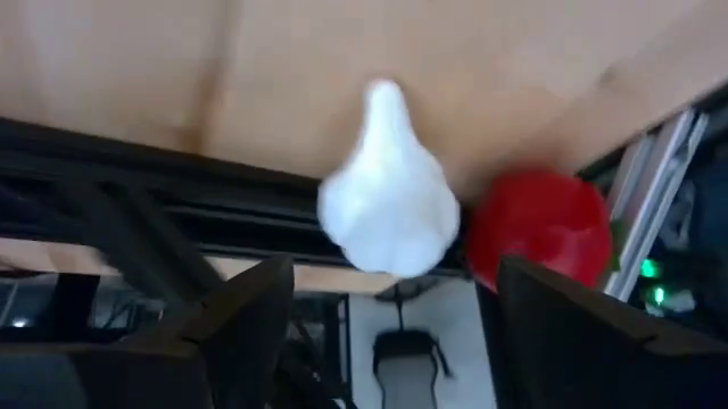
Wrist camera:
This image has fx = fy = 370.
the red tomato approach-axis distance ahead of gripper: 5.5 cm
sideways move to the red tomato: Right by 6.6 cm
